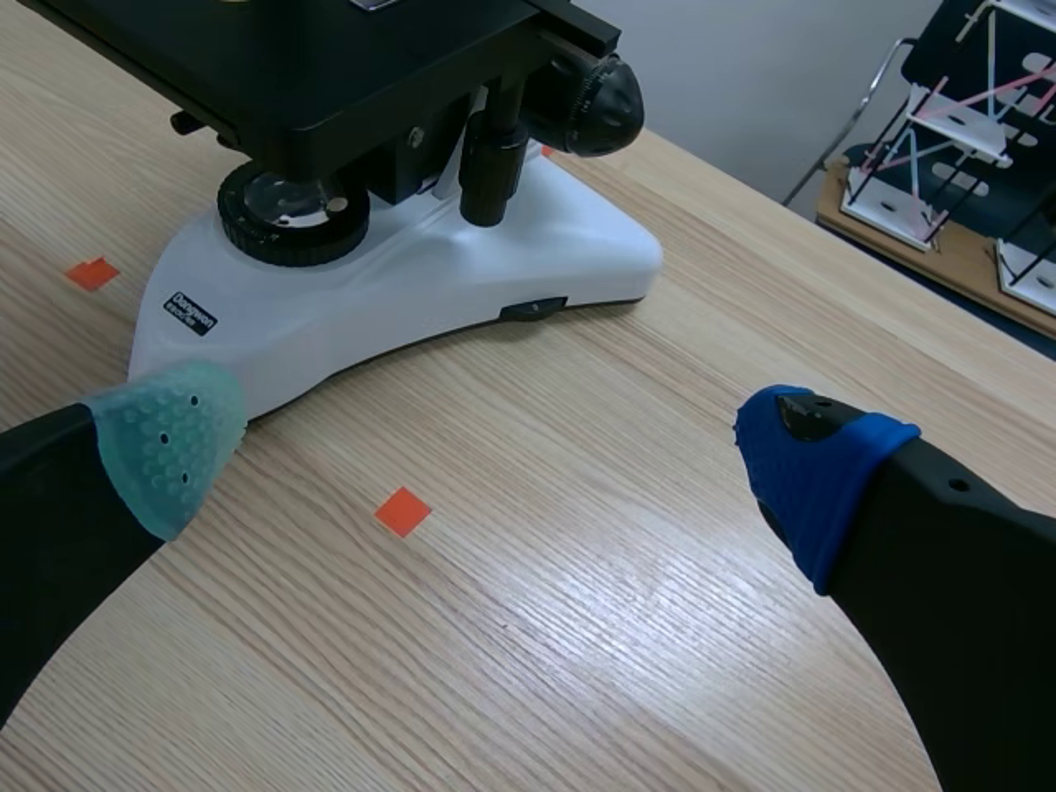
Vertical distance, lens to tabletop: 291mm
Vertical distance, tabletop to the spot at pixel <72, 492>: 204mm
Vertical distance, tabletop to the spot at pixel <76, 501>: 203mm
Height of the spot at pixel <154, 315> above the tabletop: 53mm
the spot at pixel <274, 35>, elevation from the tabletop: 184mm
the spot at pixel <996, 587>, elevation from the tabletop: 236mm
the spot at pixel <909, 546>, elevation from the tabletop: 227mm
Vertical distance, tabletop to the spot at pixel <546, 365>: 0mm
